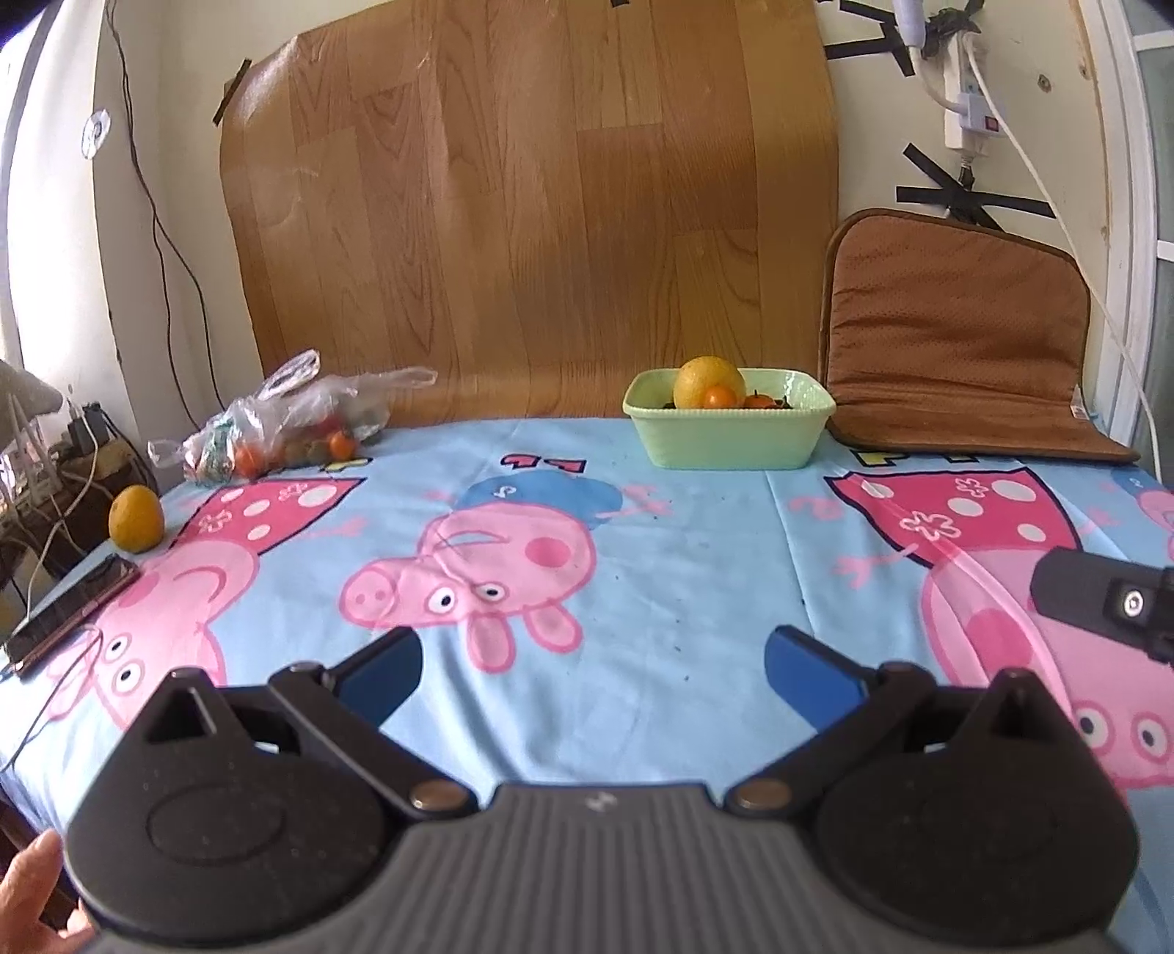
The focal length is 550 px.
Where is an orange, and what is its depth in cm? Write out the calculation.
Location: (698, 376)
Edge pixels: (674, 384), (743, 380)
Span in the image = sqrt((743 - 674)^2 + (384 - 380)^2) = 69 px
Real span: about 6.0 cm
Depth = focal length * real span / span in the image = 550 * 6.0 / 69 = 47.8 cm
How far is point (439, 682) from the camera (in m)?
0.243
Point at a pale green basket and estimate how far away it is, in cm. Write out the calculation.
Location: (739, 439)
Edge pixels: (632, 419), (828, 419)
Span in the image = 828 - 632 = 196 px
Real span: about 15.1 cm
Depth = focal length * real span / span in the image = 550 * 15.1 / 196 = 42.4 cm
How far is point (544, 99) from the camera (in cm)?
44.7
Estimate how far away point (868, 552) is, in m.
0.300
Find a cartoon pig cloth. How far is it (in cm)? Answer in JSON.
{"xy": [486, 564], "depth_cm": 32.9}
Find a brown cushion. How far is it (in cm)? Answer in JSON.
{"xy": [955, 329], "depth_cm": 48.7}
